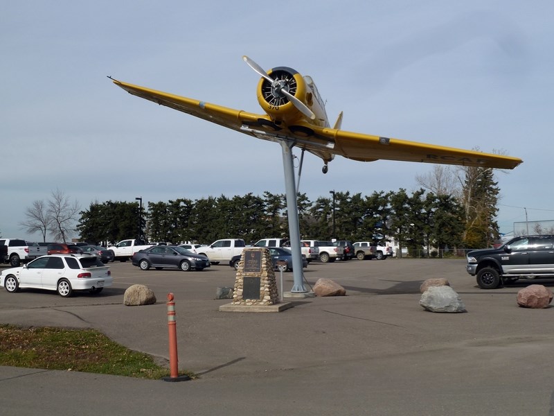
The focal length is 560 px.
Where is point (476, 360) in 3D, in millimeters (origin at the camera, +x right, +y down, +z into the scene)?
(3139, 2388, 8859)

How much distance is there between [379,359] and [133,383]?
4.00 m

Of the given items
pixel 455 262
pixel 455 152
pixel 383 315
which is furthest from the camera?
pixel 455 262

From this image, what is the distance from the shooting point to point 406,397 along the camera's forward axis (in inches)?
270

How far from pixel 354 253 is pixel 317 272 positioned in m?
20.7

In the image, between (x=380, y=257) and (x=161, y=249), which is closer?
(x=161, y=249)

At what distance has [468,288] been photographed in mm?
21672

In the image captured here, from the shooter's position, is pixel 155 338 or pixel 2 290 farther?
pixel 2 290

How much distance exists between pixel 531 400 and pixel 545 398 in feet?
0.67

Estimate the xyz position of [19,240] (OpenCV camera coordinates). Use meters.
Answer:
(-17.44, 2.22, 38.12)

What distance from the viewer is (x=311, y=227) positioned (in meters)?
63.8

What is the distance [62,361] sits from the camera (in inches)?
372

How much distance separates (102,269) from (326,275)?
13426mm

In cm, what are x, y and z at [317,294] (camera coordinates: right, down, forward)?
(132, 281, 1838)

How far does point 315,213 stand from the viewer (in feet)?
210

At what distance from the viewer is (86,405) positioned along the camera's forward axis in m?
6.77

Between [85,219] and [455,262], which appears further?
[85,219]

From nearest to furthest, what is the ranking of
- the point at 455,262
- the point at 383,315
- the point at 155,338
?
the point at 155,338 → the point at 383,315 → the point at 455,262

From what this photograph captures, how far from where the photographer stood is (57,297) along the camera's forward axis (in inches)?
778

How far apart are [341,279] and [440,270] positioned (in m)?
9.44

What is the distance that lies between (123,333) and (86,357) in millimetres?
2072

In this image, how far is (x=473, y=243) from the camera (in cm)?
6175

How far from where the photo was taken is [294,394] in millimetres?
7207
